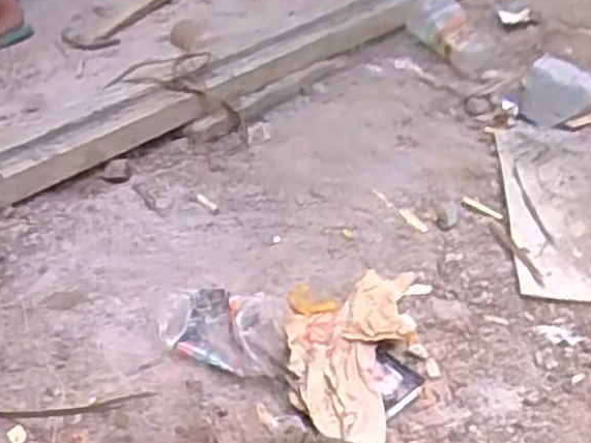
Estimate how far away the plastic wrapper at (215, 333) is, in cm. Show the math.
Edges: (158, 321), (286, 341)
Real span ≈ 14.4 cm
Span in pixels = sqrt((286 - 158)^2 + (341 - 321)^2) = 130 px
Focal length ≈ 750 px
Distance = focal length * real span / span in pixels = 750 * 14.4 / 130 = 83.1 cm
